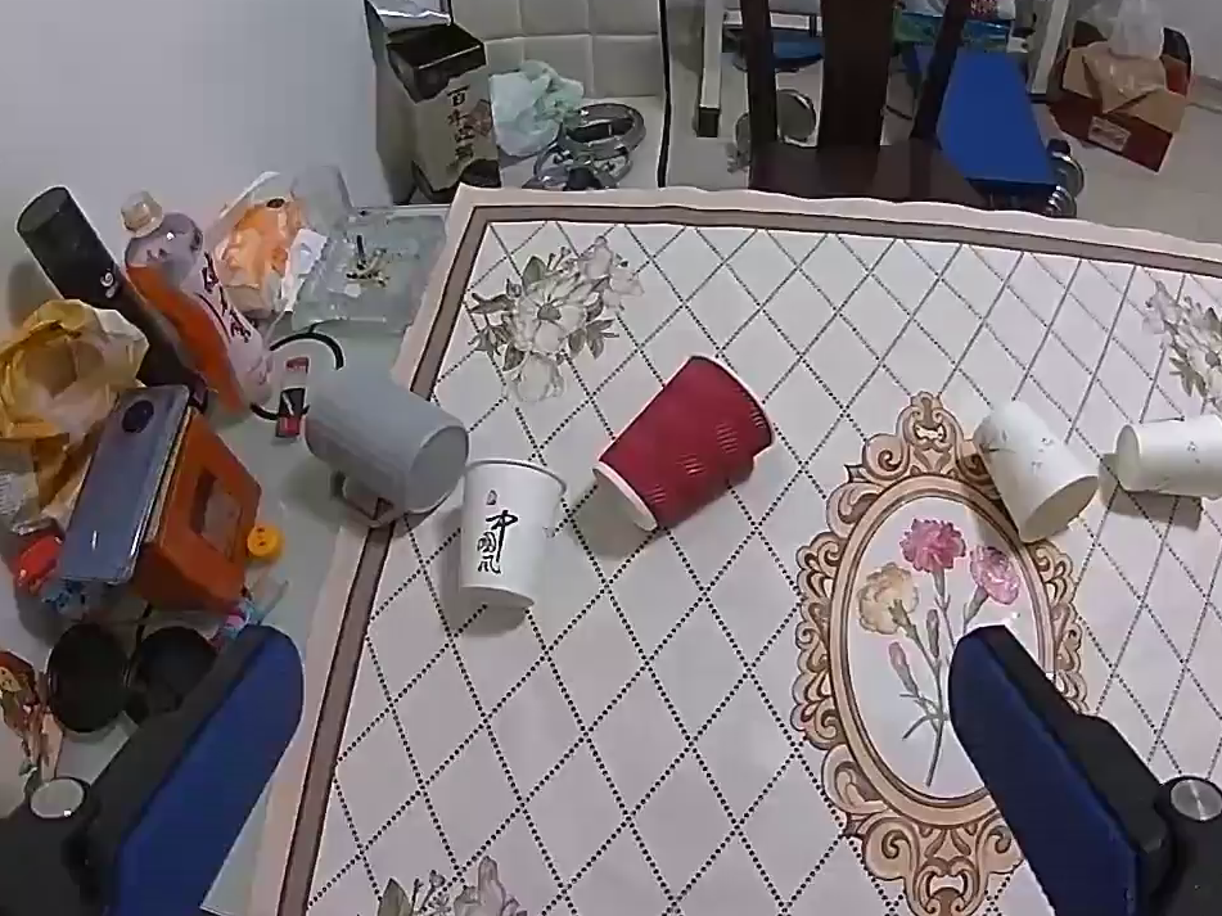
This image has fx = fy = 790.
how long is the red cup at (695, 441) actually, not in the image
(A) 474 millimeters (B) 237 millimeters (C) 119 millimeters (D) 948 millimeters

C

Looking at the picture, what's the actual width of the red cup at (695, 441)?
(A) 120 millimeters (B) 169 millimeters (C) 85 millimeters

C

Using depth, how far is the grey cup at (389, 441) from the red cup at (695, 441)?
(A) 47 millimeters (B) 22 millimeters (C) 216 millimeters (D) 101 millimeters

C

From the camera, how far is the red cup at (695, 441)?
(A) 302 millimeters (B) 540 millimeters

B

